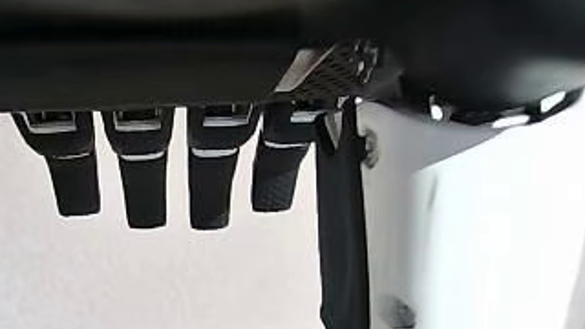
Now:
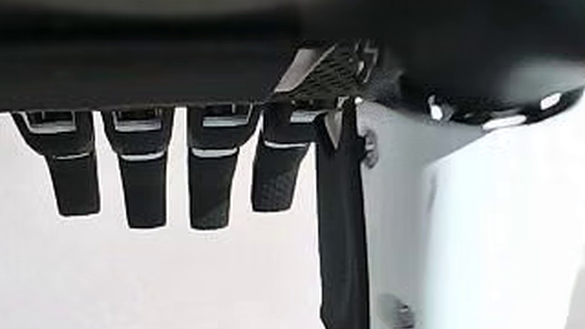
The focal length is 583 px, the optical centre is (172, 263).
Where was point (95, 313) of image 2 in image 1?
[179, 295]
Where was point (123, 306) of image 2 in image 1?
[204, 285]
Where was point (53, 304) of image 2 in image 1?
[138, 289]
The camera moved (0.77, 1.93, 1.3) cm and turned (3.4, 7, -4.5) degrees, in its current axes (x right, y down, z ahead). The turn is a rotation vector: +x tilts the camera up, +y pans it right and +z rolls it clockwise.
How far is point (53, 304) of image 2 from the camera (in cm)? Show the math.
Match in image 1: (138, 289)
Lens distortion: small
Corrected for the turn = (138, 289) rotated by (-3.4, -7, 4.5) degrees = (62, 319)
Parallax in y = 319 - 304 = 15 px
Pixels from centre = 319 - 263 = 56 px
Depth = (focal length · move down - pixels from centre · move ahead) / parallax = (583 · 1.93 - 56 · 1.3) / 15 = (1125.19 - 72.8) / 15 = 1052.39 / 15 = 70.2 cm
